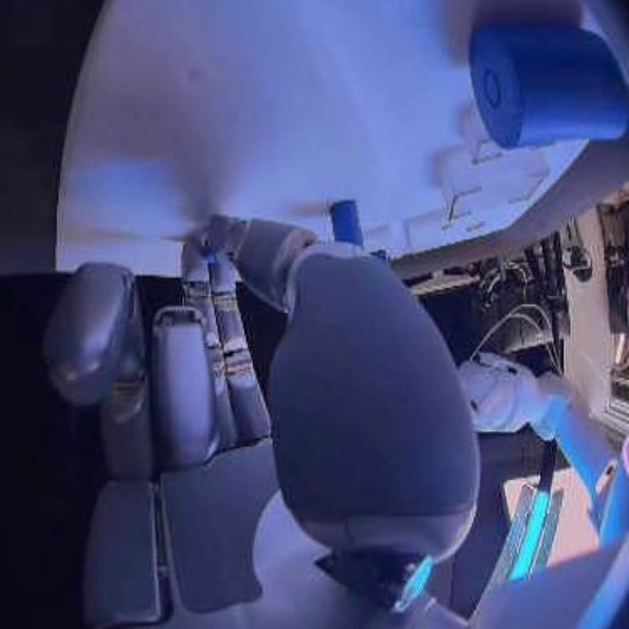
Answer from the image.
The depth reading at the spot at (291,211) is 13.2 cm.
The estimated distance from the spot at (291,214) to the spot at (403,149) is 7.2 cm.
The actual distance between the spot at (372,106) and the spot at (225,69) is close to 5.3 cm.
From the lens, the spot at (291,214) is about 13.6 cm away.
